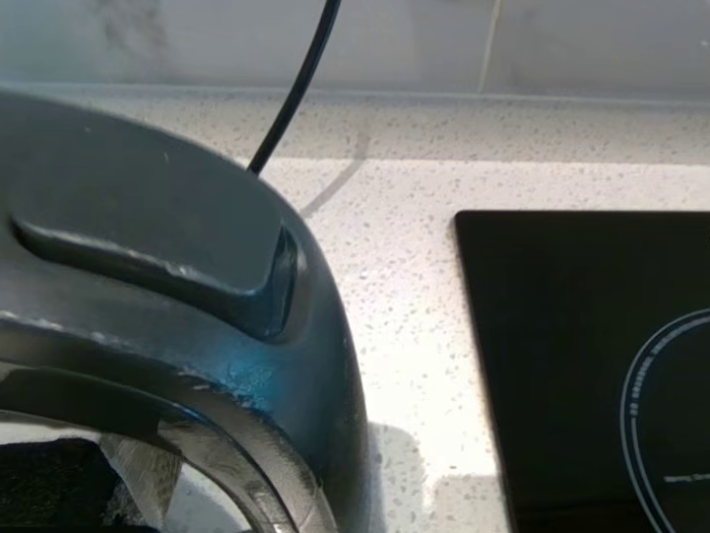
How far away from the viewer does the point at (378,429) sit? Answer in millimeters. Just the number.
307
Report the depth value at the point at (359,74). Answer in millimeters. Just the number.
404
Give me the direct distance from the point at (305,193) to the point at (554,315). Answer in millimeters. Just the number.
172
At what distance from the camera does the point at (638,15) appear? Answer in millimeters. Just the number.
378
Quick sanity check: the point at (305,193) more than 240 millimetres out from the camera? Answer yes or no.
yes
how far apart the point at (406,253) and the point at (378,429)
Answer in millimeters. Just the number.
114
